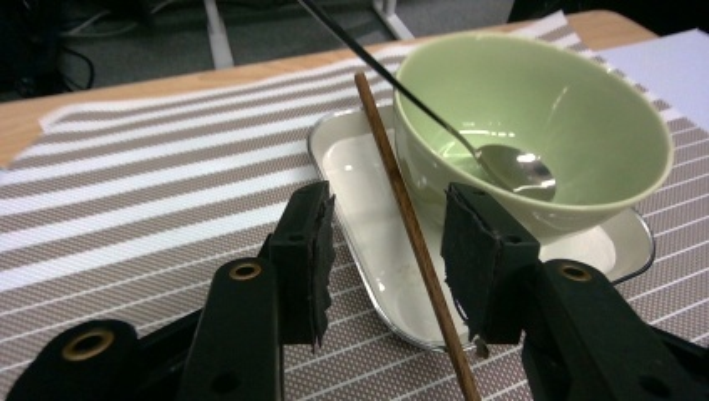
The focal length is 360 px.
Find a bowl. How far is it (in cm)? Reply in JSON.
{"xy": [530, 97], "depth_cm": 20.7}
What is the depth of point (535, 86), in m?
0.203
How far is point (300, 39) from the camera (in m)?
1.494
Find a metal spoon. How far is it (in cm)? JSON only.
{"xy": [515, 167], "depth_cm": 20.3}
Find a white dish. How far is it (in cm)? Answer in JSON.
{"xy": [614, 246], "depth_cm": 19.4}
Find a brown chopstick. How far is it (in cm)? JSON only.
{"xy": [464, 373], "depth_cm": 13.1}
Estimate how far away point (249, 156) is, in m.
0.225
